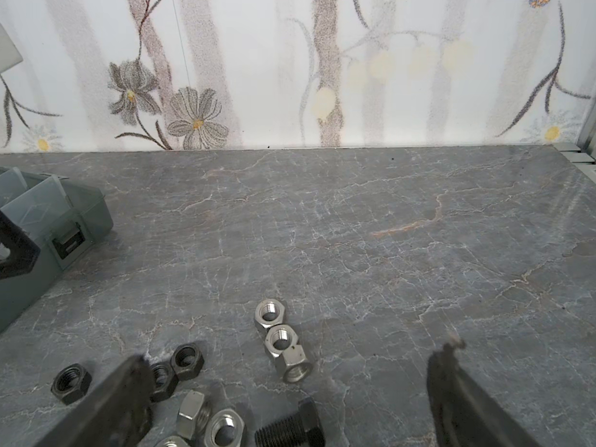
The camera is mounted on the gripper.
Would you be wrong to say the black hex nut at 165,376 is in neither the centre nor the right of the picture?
no
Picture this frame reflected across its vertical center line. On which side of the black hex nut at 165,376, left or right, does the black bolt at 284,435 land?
left
